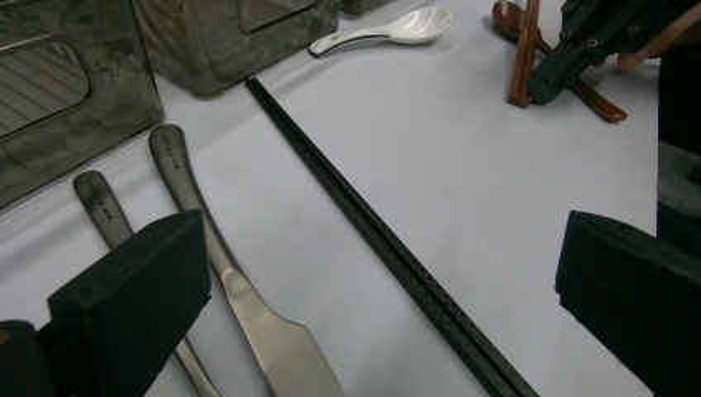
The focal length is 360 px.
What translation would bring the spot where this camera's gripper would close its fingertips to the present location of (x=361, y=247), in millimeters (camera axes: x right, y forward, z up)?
(-5, 56, -16)

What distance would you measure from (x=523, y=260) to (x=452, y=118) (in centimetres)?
11.4

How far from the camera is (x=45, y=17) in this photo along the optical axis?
136mm

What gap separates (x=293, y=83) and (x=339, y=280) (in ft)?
0.51

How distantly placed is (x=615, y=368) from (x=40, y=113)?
26.3 cm

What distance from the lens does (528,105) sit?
0.27m

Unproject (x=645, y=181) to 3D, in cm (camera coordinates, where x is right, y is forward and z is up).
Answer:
(19.1, 23.0, 1.1)

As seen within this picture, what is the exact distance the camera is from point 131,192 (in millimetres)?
173

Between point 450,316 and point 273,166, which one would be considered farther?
point 273,166

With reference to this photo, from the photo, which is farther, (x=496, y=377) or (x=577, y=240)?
(x=496, y=377)

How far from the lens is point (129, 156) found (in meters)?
0.19

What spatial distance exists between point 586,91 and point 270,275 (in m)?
0.28

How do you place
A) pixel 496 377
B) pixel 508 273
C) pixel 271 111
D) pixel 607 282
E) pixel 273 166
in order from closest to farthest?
pixel 607 282, pixel 496 377, pixel 508 273, pixel 273 166, pixel 271 111

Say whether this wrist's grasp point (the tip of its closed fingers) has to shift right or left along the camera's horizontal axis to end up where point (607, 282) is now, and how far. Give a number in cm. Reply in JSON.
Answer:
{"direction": "right", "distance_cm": 4.3}

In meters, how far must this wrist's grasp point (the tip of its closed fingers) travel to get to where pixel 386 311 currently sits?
0.05

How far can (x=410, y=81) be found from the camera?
273mm

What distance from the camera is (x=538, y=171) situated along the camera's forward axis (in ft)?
0.73

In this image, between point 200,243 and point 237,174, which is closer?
point 200,243

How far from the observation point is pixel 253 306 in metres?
0.14

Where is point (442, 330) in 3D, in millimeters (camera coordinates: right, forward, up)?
(37, 146, -54)

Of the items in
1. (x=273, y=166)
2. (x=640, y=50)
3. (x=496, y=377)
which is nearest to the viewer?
(x=496, y=377)

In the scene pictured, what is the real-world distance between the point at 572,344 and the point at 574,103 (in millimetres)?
210

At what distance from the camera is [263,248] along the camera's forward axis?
162 millimetres

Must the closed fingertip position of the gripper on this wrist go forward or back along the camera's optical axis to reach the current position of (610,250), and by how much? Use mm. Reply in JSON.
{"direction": "back", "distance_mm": 42}

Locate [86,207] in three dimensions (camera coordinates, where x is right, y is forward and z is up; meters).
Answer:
(-0.119, 0.161, -0.004)

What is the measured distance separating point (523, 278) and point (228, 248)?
13.7 cm

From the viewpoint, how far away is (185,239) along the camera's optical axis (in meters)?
0.07
